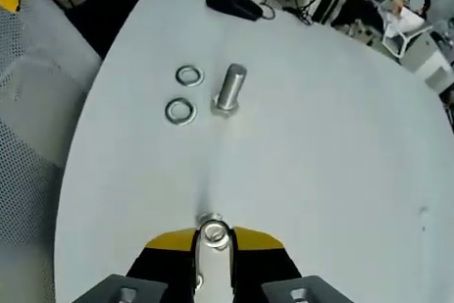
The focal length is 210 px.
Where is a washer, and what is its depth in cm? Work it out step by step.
Pixel: (178, 102)
Edges: (168, 102), (191, 121)
Span in the image = sqrt((191 - 168)^2 + (121 - 102)^2) = 30 px
True span: about 3.6 cm
Distance from the camera = focal length * true span / span in the image = 210 * 3.6 / 30 = 25.2 cm
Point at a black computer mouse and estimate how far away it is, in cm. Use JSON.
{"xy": [228, 2], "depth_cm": 32.2}
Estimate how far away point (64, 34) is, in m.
0.195
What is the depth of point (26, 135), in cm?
18.1
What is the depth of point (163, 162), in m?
0.211
